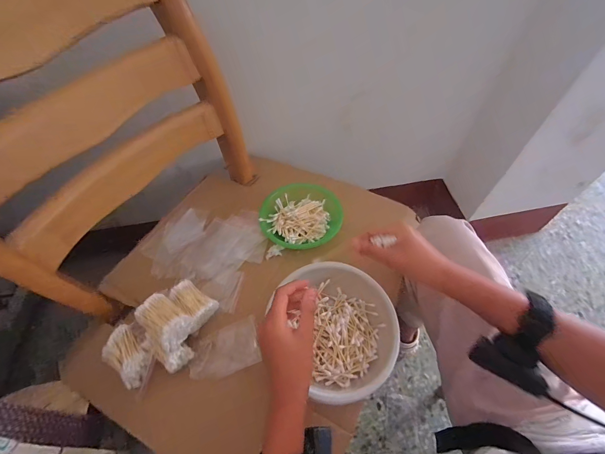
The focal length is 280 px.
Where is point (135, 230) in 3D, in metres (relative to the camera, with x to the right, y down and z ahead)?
(-0.353, 0.008, 0.602)

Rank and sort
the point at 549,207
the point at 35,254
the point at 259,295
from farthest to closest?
the point at 549,207
the point at 259,295
the point at 35,254

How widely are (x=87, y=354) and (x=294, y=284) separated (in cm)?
38.8

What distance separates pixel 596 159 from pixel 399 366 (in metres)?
0.788

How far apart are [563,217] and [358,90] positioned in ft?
3.214

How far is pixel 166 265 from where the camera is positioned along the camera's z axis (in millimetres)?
535

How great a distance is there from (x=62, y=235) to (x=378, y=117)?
2.246 ft

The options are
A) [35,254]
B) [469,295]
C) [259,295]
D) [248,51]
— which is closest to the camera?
[469,295]

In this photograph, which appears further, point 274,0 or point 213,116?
point 274,0

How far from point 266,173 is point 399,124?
346 millimetres

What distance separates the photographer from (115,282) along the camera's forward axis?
0.524 metres

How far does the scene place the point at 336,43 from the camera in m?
0.698

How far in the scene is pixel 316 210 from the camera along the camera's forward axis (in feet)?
1.903

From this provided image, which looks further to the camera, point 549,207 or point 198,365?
point 549,207

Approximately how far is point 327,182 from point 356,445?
26.62 inches

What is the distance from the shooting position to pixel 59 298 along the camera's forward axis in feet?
1.374

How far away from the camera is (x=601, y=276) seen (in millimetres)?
950

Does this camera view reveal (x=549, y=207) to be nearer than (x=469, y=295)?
No

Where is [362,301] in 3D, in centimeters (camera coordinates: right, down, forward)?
(10.1, 12.4, 47.7)

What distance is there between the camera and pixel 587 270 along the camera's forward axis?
3.174 feet

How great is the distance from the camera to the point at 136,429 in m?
0.511

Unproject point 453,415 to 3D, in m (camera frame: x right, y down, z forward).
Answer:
(0.255, 0.318, 0.482)

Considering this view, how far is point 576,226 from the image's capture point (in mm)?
1069
